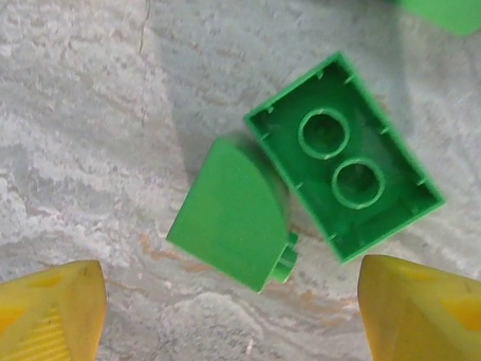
Would a person facing the camera need to reach to their left to get the upturned green brick at [345, 152]?
yes
Suppose the upturned green brick at [345, 152] is to be moved into the curved green brick at [232, 212]'s column of the photo. Is the needed shift toward the left?
yes
